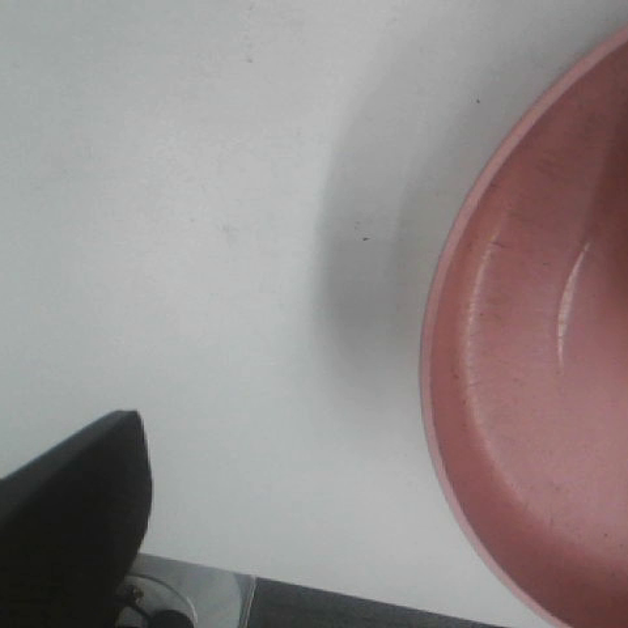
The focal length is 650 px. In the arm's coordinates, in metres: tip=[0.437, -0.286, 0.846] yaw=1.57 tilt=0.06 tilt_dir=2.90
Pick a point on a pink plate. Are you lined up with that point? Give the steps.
Pink plate: at (555, 359)
Where the gripper would land: (386, 307)
Gap right in the picture ~ 0.054 m
Gap up in the picture ~ -0.017 m
Picture right, in the arm's axes = (cos(yaw), sin(yaw)) = (cos(1.57), sin(1.57)) = (0.001, 1.000)
Picture up, in the arm's axes = (-sin(yaw), cos(yaw)) = (-1.000, 0.001)
Move = gap right * picture right + gap up * picture up = 0.054 * (0.001, 1.000) + (-0.017) * (-1.000, 0.001) = (0.017, 0.054) m
Goal = tip + move = (0.437, -0.286) + (0.017, 0.054) = (0.454, -0.232) m
Length of the move = sqrt(0.017**2 + 0.054**2) = 0.057 m
Lined up (within 0.02 m)? 0.057 >= 0.02, so no
